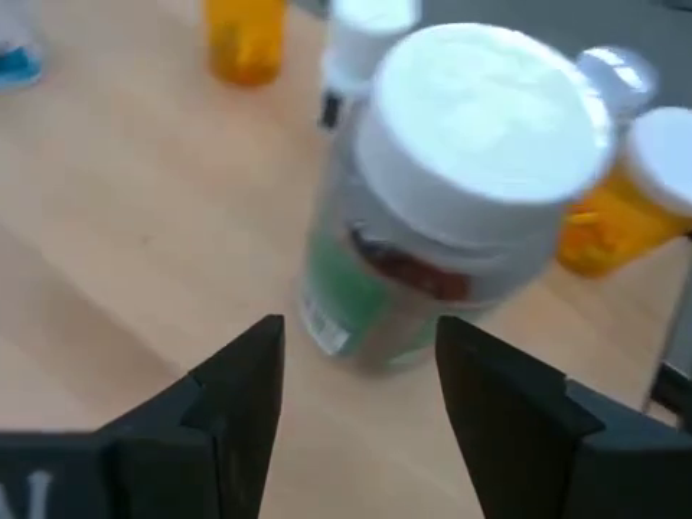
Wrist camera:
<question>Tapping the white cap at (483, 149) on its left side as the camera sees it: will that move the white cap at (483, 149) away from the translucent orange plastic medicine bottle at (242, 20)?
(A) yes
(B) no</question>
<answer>A</answer>
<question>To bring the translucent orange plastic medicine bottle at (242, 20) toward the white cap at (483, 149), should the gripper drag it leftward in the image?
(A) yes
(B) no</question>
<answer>B</answer>
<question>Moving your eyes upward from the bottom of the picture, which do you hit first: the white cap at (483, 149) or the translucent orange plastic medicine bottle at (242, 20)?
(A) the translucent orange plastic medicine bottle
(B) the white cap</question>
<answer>B</answer>
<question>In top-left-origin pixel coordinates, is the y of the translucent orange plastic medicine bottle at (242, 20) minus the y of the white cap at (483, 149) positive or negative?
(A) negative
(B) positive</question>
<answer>A</answer>
